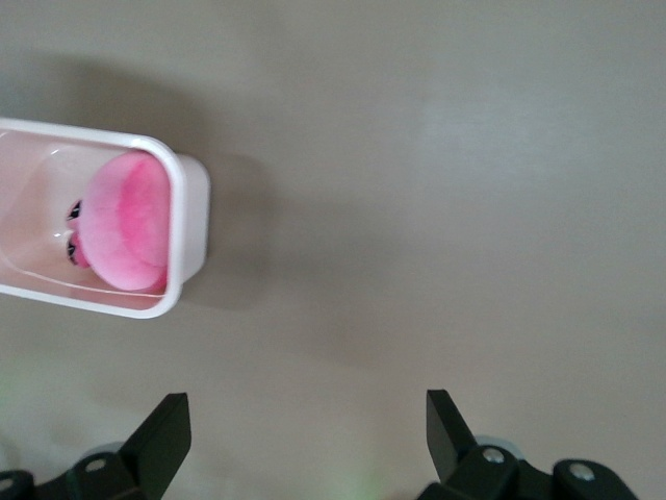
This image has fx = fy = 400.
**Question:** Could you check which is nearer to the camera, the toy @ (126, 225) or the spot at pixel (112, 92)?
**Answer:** the toy @ (126, 225)

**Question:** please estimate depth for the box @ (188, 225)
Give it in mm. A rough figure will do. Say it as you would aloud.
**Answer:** five hundred thirty-nine millimetres

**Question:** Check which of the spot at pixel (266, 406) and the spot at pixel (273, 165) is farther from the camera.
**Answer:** the spot at pixel (266, 406)

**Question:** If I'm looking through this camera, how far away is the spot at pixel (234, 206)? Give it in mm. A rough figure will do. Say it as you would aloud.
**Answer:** six hundred thirty-one millimetres

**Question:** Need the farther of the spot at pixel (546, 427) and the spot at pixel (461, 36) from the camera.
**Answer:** the spot at pixel (546, 427)

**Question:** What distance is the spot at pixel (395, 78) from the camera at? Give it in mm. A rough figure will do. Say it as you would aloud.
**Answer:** five hundred fifty-seven millimetres

